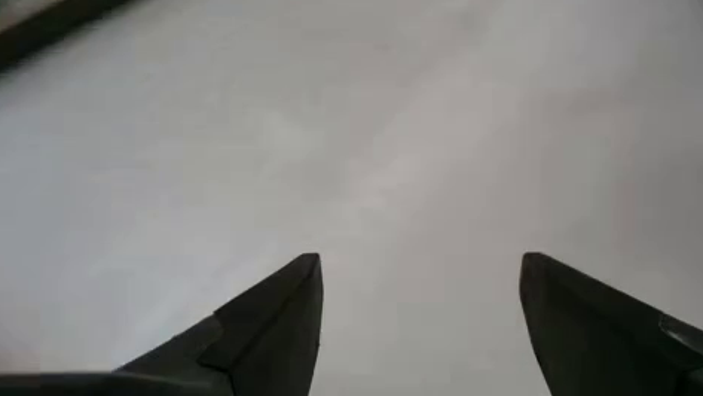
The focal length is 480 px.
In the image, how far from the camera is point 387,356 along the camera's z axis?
0.271 metres

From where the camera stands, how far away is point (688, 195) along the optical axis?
0.365m

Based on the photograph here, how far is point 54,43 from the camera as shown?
0.324 metres

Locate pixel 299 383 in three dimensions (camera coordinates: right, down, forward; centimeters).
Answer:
(-0.9, 3.4, 8.9)

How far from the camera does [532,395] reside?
0.899 ft

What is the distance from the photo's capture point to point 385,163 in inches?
12.95

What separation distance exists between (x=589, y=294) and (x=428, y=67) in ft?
1.036

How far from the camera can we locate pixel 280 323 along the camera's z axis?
7.6cm

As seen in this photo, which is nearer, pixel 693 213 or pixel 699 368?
pixel 699 368

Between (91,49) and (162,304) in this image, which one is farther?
(91,49)

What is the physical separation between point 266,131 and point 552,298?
0.857 ft

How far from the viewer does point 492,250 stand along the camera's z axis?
31.3cm

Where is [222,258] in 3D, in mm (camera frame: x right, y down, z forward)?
(-74, 35, 280)

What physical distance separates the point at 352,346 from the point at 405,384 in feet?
0.116

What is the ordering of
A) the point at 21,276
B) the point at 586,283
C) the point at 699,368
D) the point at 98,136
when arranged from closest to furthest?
the point at 699,368 < the point at 586,283 < the point at 21,276 < the point at 98,136

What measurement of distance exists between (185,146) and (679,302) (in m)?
0.350

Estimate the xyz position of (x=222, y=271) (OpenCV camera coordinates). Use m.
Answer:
(-0.073, 0.042, 0.277)

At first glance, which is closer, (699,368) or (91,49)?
(699,368)

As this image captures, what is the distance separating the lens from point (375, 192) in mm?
317

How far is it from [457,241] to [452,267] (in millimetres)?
18

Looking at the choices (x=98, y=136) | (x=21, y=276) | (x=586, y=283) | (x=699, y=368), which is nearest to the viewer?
(x=699, y=368)

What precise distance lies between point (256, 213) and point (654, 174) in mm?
308

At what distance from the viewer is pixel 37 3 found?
1.042ft
